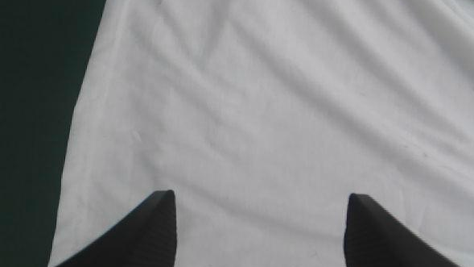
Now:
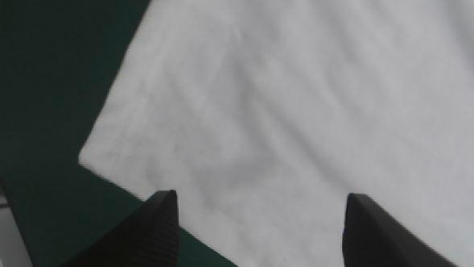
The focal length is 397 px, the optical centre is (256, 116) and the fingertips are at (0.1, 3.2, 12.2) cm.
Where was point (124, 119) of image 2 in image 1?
[74, 231]
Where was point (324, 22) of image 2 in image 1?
[192, 105]
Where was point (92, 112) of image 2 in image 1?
[49, 235]
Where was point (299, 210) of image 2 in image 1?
[223, 246]
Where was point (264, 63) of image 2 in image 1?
[160, 149]
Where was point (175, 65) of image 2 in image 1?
[100, 175]
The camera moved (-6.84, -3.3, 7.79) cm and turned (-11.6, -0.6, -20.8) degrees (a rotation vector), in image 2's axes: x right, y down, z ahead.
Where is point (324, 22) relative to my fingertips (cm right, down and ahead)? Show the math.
Match in image 1: (192, 105)
Lens distortion: small
With the camera's turn undone = (192, 105) rotated by (11.6, 0.6, 20.8) degrees = (217, 3)
Shift in x = 217 - 324 = -107 px
Pixels from centre = 217 - 256 = -39 px
Depth = (focal length * move right - pixels from centre * move ahead) / shift = (397 * (-6.84) - (-39) * 7.79) / (-107) = (-2715.48 - (-303.81)) / (-107) = -2411.67 / (-107) = 22.5 cm
Right of the camera = (x - centre x) * depth / focal length = (324 - 256) * 22.5 / 397 = 3.9 cm
Down from the camera = (y - centre y) * depth / focal length = (22 - 116) * 22.5 / 397 = -5.3 cm
From the fingertips = (right, down, depth) - fingertips = (3.9, -5.3, 22.5) - (0.1, 3.2, 12.2) = (3.8, -8.5, 10.3) cm
If I closed now, would that point be between the fingertips? no
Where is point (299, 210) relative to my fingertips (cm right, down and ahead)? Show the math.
Match in image 1: (223, 246)
Lens distortion: small
With the camera's turn undone = (223, 246) rotated by (11.6, 0.6, 20.8) degrees = (200, 145)
Shift in x = 200 - 299 = -99 px
Pixels from centre = 200 - 256 = -56 px
Depth = (focal length * move right - pixels from centre * move ahead) / shift = (397 * (-6.84) - (-56) * 7.79) / (-99) = (-2715.48 - (-436.24)) / (-99) = -2279.24 / (-99) = 23.0 cm
Right of the camera = (x - centre x) * depth / focal length = (299 - 256) * 23.0 / 397 = 2.5 cm
Down from the camera = (y - centre y) * depth / focal length = (210 - 116) * 23.0 / 397 = 5.4 cm
From the fingertips = (right, down, depth) - fingertips = (2.5, 5.4, 23.0) - (0.1, 3.2, 12.2) = (2.4, 2.2, 10.8) cm
If I closed now, would that point be between the fingertips? no
